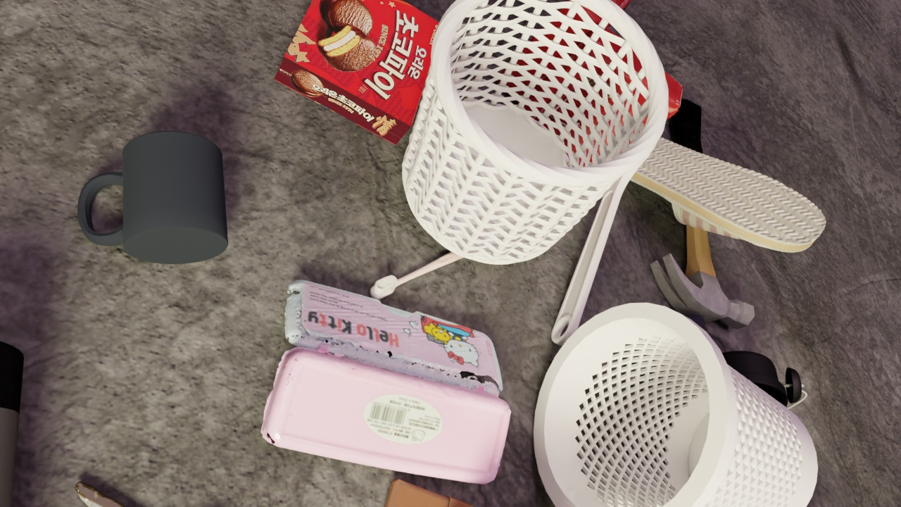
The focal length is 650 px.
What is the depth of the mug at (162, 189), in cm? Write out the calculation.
Edge pixels: (79, 197), (225, 197)
Actual size across the line of sight ≈ 11.0 cm
Size in the image = 225 − 79 = 146 px
Distance from the camera = focal length × actual size / size in the image = 650 × 11.0 / 146 = 49.0 cm
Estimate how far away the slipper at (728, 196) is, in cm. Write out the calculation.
Edge pixels: (637, 168), (820, 234)
Actual size across the line of sight ≈ 23.3 cm
Size in the image = √((820 − 637)² + (234 − 168)²) = 195 px
Distance from the camera = focal length × actual size / size in the image = 650 × 23.3 / 195 = 77.7 cm
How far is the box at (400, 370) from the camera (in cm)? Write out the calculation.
Edge pixels: (277, 366), (510, 413)
Actual size across the line of sight ≈ 19.4 cm
Size in the image = √((510 − 277)² + (413 − 366)²) = 238 px
Distance from the camera = focal length × actual size / size in the image = 650 × 19.4 / 238 = 53.0 cm
